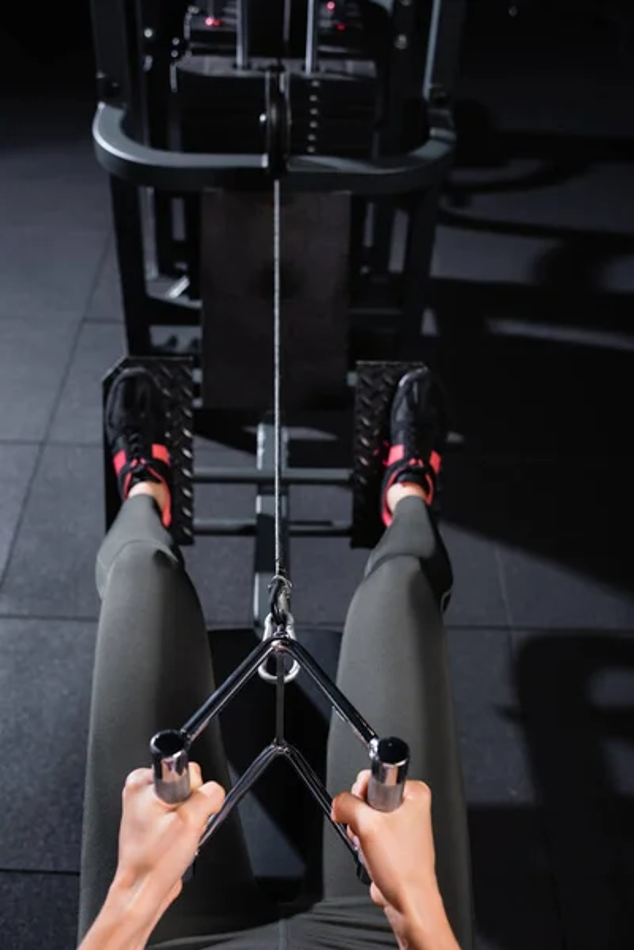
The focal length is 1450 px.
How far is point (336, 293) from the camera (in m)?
2.573
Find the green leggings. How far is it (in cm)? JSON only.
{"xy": [184, 680], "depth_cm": 171.9}
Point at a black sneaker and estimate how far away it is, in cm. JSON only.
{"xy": [416, 436], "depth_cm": 225.5}
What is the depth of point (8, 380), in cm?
295.0
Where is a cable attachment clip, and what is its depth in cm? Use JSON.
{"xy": [279, 629], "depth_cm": 141.4}
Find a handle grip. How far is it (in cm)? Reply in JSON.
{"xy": [385, 784], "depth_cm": 131.8}
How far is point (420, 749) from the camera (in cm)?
165.9
